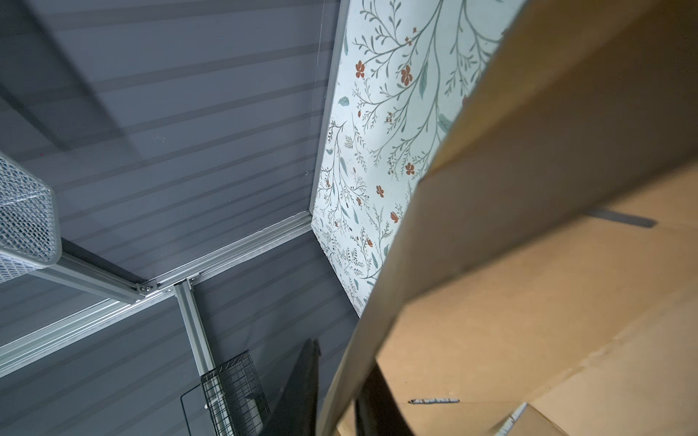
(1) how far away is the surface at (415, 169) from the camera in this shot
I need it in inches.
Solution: 10.7
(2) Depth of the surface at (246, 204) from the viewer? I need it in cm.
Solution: 56.5
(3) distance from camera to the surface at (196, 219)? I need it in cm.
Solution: 50.9
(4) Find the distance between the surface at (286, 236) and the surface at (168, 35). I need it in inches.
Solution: 21.3
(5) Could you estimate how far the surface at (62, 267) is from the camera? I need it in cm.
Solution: 37.6
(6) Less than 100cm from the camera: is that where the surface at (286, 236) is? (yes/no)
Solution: Yes
